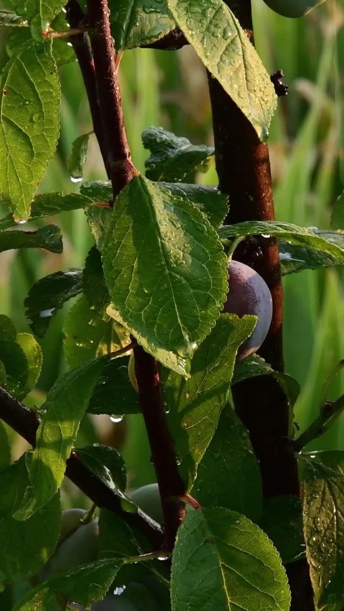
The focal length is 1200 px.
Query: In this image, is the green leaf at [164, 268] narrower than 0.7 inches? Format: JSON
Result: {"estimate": false}
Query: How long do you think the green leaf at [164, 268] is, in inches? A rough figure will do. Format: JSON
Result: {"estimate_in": 2}
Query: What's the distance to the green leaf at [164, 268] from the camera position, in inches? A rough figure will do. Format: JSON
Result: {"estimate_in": 15}
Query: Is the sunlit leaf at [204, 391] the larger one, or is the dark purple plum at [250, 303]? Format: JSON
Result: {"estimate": "sunlit leaf"}
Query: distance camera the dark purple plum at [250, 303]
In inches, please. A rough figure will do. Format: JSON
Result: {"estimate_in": 18}
